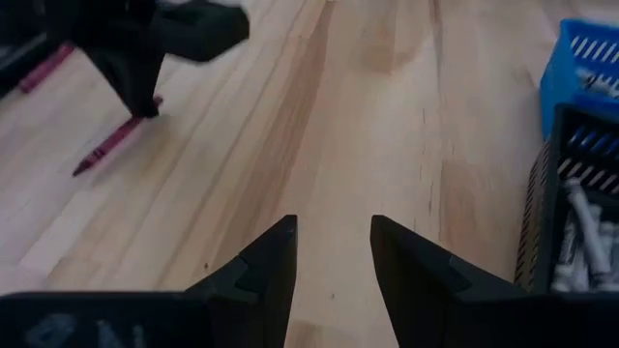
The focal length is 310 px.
Q1. How far does the black basket at (578, 154) sit from the gripper fingertips? Tell me briefly.
A1. The black basket at (578, 154) is 0.202 m away.

Q2. Please say whether the dark red crayon at (103, 149) lies to the right of the robot's hand.
A2. no

Q3. how far do the fingers have to go forward to get to the dark red crayon at (103, 149)
Tell me briefly.
A3. Around 0.134 m to go.

